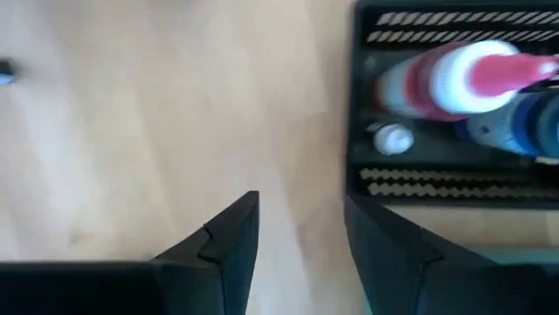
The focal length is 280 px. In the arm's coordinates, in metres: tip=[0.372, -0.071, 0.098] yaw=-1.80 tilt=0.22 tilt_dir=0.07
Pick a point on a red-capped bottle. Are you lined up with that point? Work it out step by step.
Red-capped bottle: at (472, 74)
Going straight down, the gripper lands at: (302, 159)
Offset right in the image ~ 0.064 m
Offset up in the image ~ 0.050 m
Image right, in the arm's axes = (cos(yaw), sin(yaw)) = (cos(-1.80), sin(-1.80)) = (-0.227, -0.974)
Image up, in the arm's axes = (-sin(yaw), cos(yaw)) = (0.974, -0.227)
Move = offset right * image right + offset up * image up = 0.064 * (-0.227, -0.974) + 0.050 * (0.974, -0.227) = (0.034, -0.074) m
Target = tip + move = (0.372, -0.071) + (0.034, -0.074) = (0.406, -0.145) m
Length of the move = sqrt(0.034**2 + (-0.074)**2) = 0.081 m
Lined up (within 0.02 m)? 0.081 >= 0.02, so no
